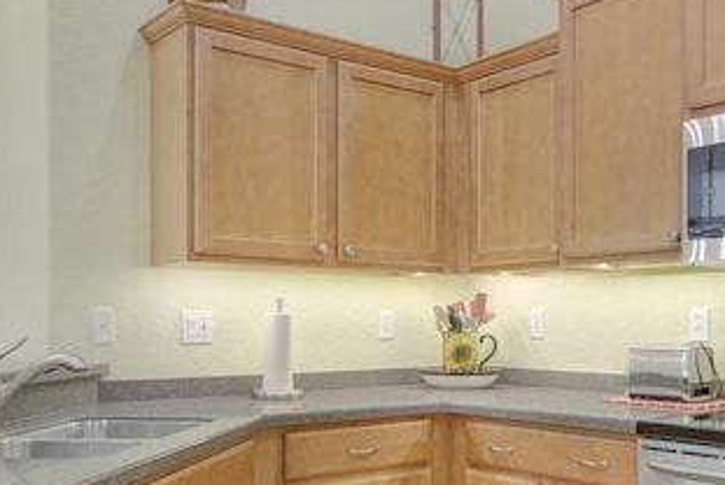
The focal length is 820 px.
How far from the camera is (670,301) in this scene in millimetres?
2730

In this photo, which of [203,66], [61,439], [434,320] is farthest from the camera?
[434,320]

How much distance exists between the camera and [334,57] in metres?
2.94

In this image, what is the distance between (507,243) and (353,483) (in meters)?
1.06

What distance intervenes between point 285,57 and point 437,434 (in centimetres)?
135

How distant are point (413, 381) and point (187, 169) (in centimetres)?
130

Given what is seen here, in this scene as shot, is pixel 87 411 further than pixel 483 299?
No

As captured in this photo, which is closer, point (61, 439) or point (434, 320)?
point (61, 439)

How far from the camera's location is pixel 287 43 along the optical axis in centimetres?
284

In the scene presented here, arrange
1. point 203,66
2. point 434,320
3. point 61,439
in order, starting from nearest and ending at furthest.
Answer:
1. point 61,439
2. point 203,66
3. point 434,320

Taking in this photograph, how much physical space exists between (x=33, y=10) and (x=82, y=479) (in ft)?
6.36

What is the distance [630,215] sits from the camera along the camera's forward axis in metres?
2.48

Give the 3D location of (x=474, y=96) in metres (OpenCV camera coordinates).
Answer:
(0.43, -0.54, 3.16)

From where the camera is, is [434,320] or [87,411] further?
[434,320]

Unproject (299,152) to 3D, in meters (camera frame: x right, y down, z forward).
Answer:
(-0.21, -0.30, 2.84)

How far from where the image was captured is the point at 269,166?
277 cm

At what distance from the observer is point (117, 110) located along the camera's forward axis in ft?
9.44

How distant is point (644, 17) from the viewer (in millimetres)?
2504

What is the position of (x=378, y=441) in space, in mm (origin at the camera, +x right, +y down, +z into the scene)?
(52, 627, 2508)

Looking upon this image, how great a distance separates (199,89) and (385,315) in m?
1.18

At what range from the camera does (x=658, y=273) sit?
2.77m

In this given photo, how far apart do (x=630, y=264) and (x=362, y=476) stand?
107cm

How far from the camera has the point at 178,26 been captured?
273 cm
